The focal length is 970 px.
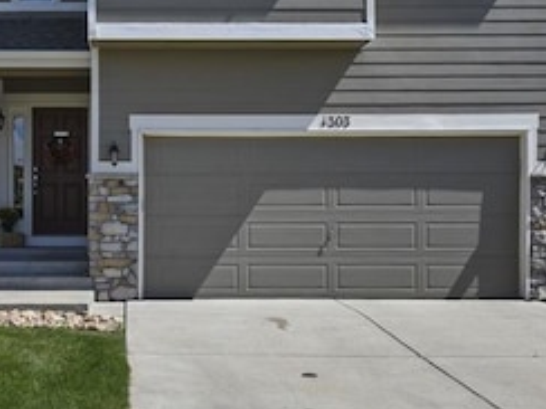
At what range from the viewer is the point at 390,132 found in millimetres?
12368

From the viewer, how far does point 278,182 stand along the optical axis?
12265 mm

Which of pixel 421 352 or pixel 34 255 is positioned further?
pixel 34 255

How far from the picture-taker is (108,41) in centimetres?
1140

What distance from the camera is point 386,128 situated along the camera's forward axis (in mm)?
12299

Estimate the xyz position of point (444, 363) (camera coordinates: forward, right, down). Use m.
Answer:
(9.15, 1.50, 1.41)

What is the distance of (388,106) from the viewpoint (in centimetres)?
1235

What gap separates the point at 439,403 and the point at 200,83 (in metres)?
5.57

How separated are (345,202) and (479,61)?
2.45 metres

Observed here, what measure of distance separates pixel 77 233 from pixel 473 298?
5468 mm

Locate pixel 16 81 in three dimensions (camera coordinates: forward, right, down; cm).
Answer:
(1357, -370, -177)

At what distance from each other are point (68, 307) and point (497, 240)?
550 cm

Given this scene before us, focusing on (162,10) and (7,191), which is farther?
(7,191)

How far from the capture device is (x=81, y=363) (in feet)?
26.9

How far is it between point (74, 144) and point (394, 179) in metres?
4.64

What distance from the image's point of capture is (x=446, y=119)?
12.5m

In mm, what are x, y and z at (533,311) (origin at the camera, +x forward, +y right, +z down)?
(12076, 2999, 1234)

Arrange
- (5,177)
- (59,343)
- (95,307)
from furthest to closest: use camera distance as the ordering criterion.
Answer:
1. (5,177)
2. (95,307)
3. (59,343)

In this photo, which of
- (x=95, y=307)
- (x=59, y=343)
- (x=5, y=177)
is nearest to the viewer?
(x=59, y=343)

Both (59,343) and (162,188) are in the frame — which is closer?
(59,343)

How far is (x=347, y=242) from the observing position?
12.5 metres

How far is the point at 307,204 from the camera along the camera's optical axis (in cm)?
1234

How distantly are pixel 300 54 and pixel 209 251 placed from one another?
8.88ft
